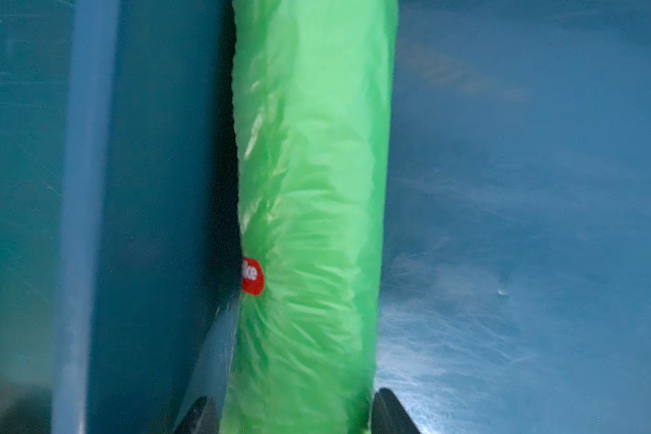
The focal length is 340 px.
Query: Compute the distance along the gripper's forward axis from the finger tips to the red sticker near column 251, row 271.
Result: 0.8 cm
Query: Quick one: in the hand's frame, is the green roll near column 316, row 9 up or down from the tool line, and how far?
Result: 9.0 cm up
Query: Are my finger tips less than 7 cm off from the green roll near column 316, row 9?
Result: no
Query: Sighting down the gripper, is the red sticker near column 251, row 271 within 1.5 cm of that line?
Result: no
